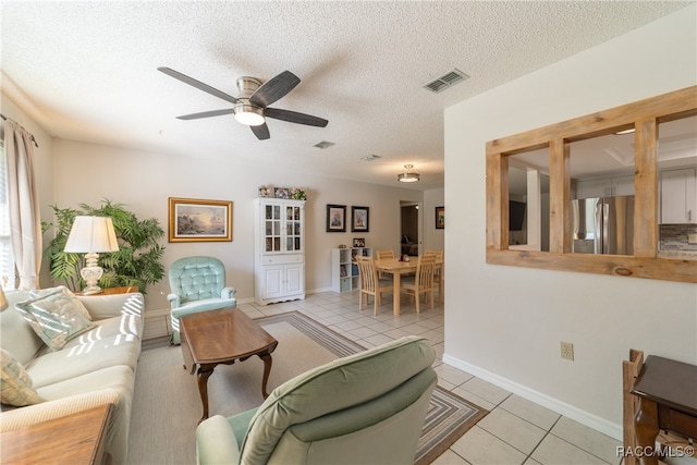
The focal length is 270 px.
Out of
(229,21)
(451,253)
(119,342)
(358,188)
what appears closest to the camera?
(229,21)

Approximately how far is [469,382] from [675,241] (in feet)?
15.2

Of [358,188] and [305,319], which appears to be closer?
[305,319]

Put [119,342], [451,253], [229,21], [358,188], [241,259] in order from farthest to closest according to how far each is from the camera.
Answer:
[358,188] → [241,259] → [451,253] → [119,342] → [229,21]

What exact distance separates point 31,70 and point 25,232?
4.40ft

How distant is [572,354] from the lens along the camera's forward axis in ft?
6.00

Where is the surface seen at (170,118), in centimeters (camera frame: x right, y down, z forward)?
(-183, -117, 280)

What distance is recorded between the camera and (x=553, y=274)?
1909mm

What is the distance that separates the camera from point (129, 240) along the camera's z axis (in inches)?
141

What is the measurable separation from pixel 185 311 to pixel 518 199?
7.80 m

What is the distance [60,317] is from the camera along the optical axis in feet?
6.69

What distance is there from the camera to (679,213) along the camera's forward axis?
398 centimetres

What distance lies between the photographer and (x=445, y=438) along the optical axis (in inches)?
65.8

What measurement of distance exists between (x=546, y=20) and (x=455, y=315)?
7.19 ft

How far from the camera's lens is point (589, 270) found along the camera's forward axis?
1743 mm

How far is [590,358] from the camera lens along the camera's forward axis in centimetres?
175

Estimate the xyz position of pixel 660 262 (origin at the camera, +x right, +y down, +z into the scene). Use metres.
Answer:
(1.71, 0.17, 1.50)

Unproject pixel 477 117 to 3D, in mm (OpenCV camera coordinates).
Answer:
(1108, -991, 2346)

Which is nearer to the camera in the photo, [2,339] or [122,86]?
[2,339]

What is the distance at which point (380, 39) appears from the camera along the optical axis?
1663 mm

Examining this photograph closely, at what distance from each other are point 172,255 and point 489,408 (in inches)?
173

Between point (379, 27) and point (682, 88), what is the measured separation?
1651mm

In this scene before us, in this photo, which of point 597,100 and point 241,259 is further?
point 241,259
